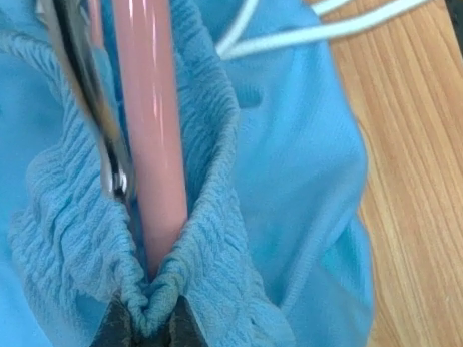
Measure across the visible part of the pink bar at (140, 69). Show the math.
Physical size ≈ 1.1 cm
Edge pixels: (121, 71), (173, 66)
Size in pixels = √((173 - 121)² + (71 - 66)²) = 52 px
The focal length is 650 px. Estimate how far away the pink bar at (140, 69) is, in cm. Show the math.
Distance = focal length × physical size / size in pixels = 650 × 1.1 / 52 = 13.8 cm
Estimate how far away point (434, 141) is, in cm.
30.9
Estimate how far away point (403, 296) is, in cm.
32.2
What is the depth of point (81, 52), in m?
0.139
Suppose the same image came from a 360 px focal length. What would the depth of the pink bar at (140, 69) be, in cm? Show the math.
Distance = focal length × physical size / size in pixels = 360 × 1.1 / 52 = 7.6 cm
